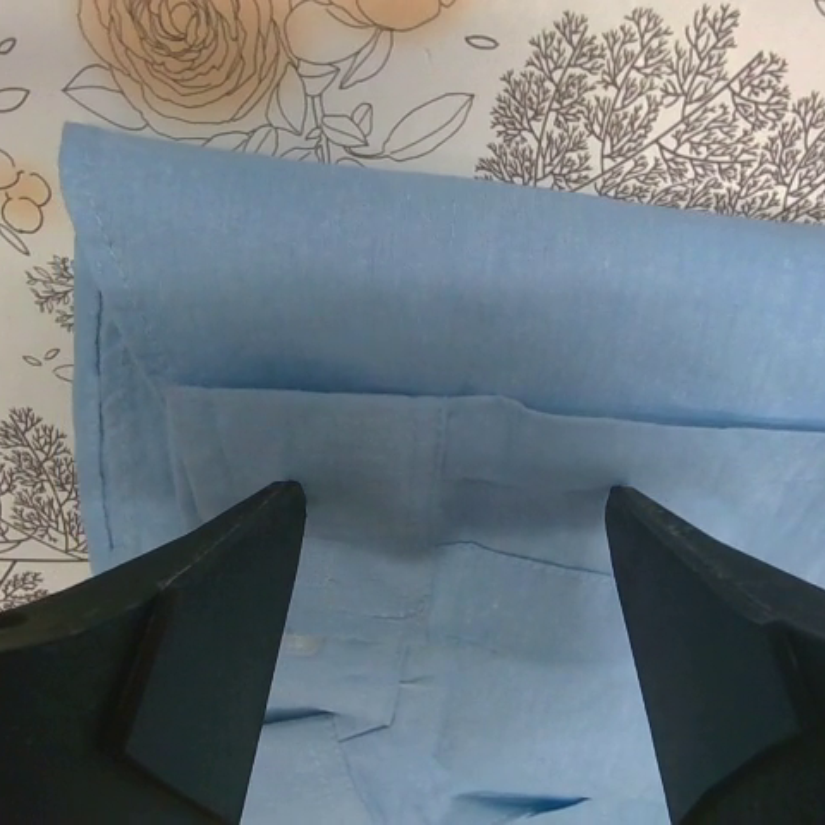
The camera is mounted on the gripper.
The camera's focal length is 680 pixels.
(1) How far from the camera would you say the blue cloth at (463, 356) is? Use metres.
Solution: 0.148 m
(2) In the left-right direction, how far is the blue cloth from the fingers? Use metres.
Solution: 0.002 m right
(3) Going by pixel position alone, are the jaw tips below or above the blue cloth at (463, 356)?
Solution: below
